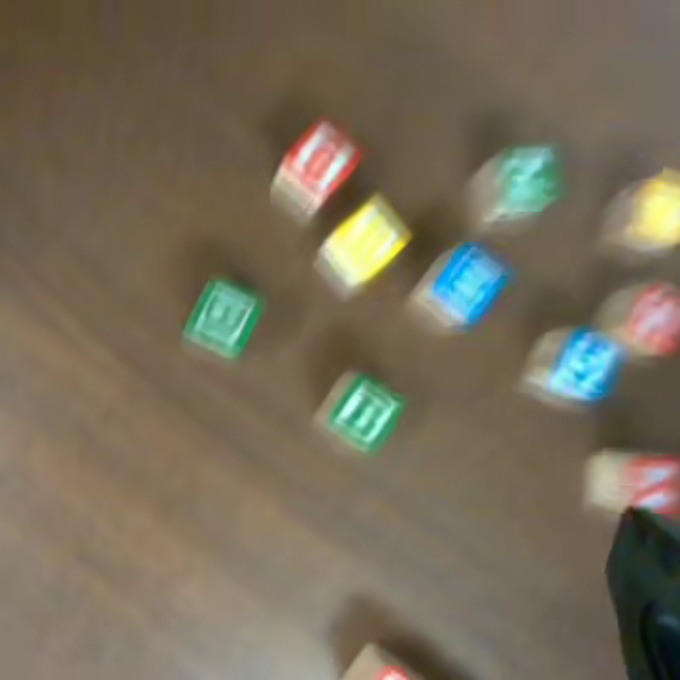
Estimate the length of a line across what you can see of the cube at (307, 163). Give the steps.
Actual span ≈ 3.1 cm
Edges: (291, 148), (335, 190)
Apparent span = sqrt((335 - 291)^2 + (190 - 148)^2) = 61 px
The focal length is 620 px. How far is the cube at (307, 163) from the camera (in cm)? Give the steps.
Depth = focal length * actual span / apparent span = 620 * 3.1 / 61 = 31.5 cm
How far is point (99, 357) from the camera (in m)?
0.332
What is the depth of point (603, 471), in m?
0.353
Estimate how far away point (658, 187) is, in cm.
33.9
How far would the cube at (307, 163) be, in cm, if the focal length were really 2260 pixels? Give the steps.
Depth = focal length * actual span / apparent span = 2260 * 3.1 / 61 = 114.9 cm
